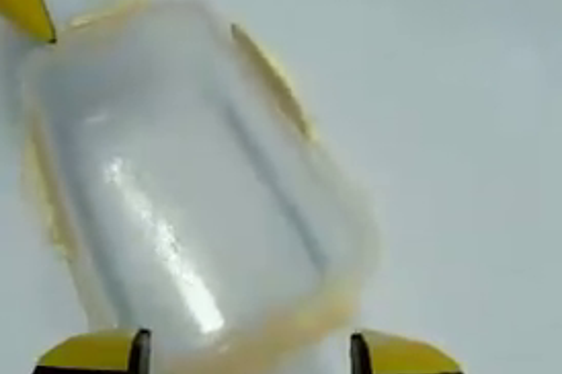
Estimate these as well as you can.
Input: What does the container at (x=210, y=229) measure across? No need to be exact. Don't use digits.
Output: Six inches
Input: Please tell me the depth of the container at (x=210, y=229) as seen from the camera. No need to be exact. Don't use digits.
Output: Nine inches
